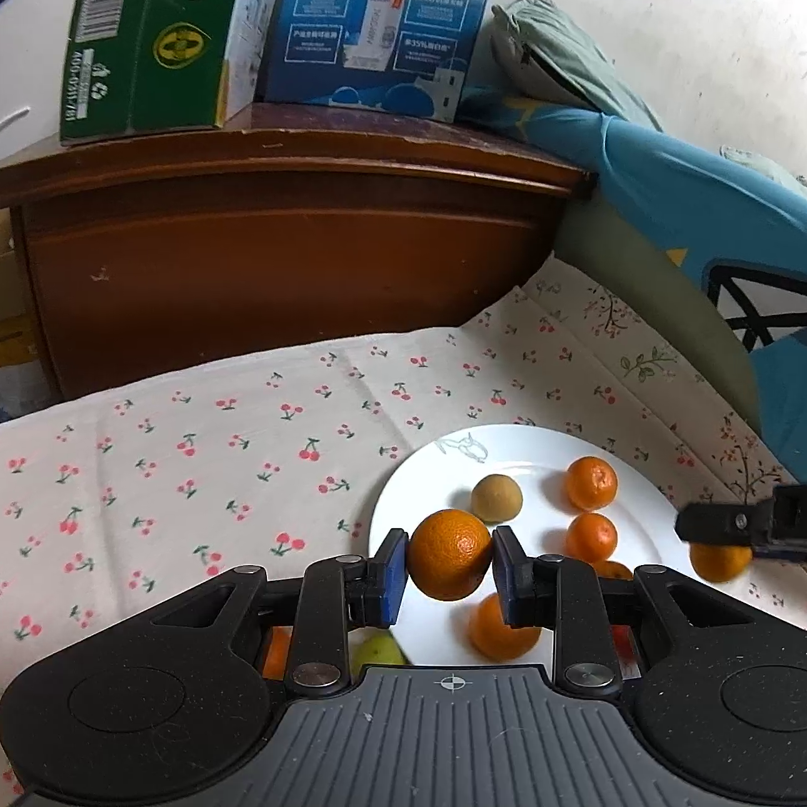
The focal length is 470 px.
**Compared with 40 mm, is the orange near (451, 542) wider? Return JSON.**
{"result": false}

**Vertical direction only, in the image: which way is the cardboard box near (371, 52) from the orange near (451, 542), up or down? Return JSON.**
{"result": "up"}

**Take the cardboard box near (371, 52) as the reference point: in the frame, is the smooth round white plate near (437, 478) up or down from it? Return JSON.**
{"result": "down"}

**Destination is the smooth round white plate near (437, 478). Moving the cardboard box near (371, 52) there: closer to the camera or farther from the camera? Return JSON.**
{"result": "closer"}

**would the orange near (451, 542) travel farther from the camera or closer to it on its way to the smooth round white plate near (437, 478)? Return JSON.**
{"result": "farther"}

